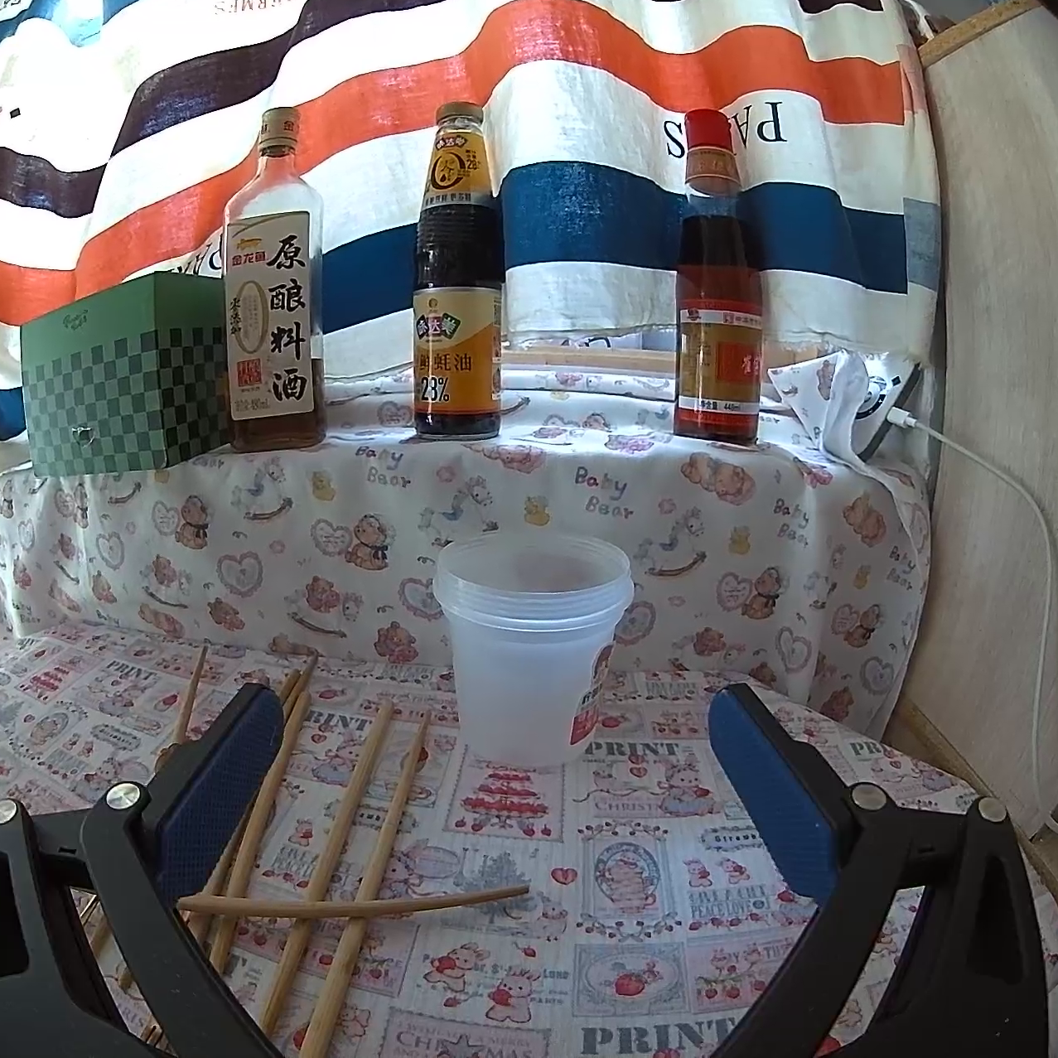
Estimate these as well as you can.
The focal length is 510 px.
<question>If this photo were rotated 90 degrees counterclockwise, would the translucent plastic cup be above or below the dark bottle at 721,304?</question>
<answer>below</answer>
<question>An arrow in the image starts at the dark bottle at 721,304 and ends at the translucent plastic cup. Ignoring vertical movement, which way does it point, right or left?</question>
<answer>left</answer>
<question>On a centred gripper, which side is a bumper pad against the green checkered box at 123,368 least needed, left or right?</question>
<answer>right</answer>
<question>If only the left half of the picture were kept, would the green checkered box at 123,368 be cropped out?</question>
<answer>no</answer>
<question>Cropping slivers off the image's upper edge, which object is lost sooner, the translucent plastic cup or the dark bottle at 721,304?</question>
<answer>the dark bottle</answer>
